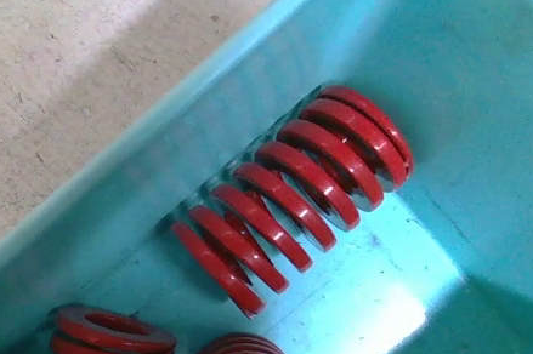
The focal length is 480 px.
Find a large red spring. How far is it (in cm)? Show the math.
Pixel: (335, 152)
Edges: (210, 273), (385, 116)
Size in pixels = √((385 − 210)² + (273 − 116)²) = 235 px
Real size ≈ 4.9 cm
Distance = focal length × real size ÷ size in pixels = 480 × 4.9 ÷ 235 = 10.0 cm
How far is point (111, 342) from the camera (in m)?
0.103
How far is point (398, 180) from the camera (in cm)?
10.3
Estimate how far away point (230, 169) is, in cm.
11.9
